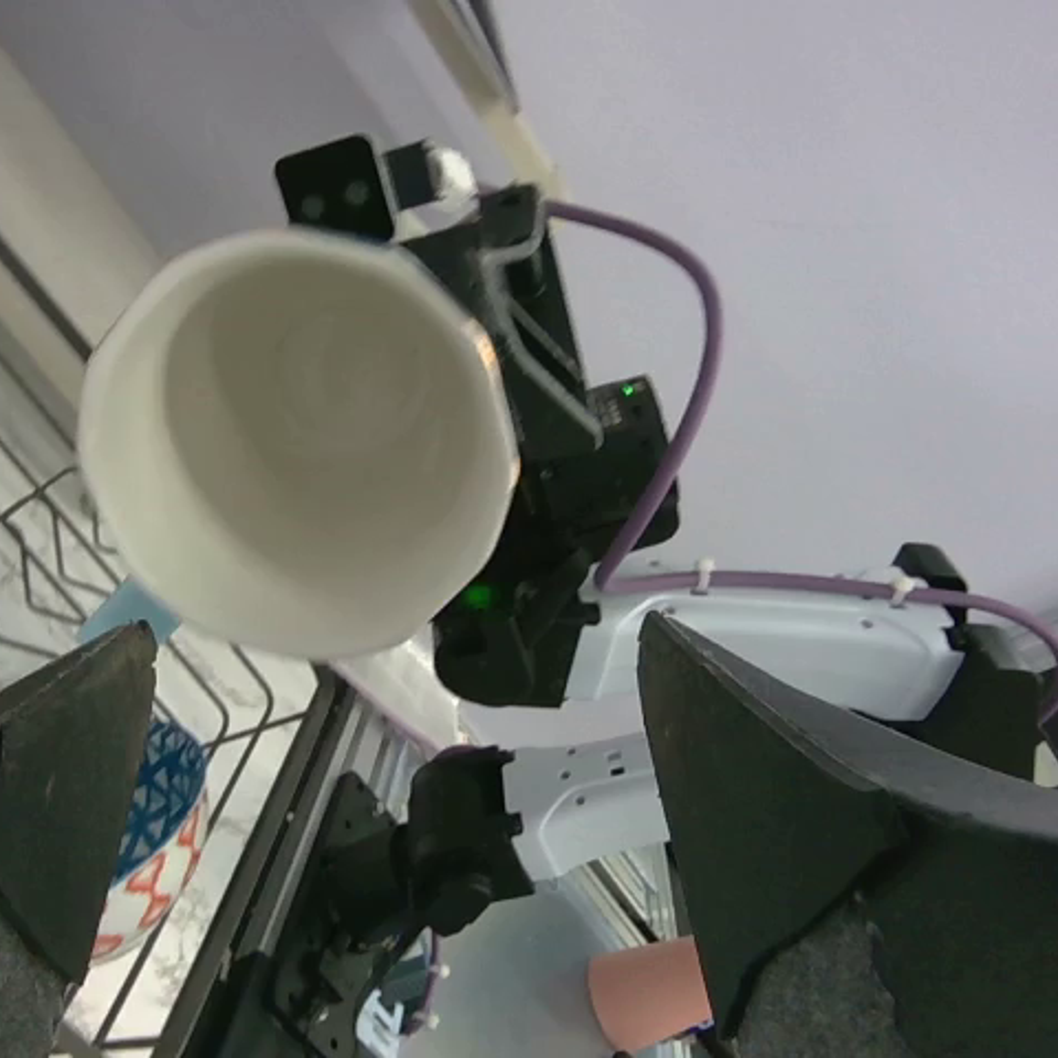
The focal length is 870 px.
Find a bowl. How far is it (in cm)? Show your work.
Pixel: (166, 825)
Opposite edges: (136, 943), (189, 734)
Size in the image = √((189 − 136)² + (943 − 734)²) = 216 px
True size ≈ 8.2 cm
Distance from the camera = focal length × true size / size in the image = 870 × 8.2 / 216 = 33.0 cm
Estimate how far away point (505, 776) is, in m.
0.510
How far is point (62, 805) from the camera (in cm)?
10.9
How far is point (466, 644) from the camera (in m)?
0.377
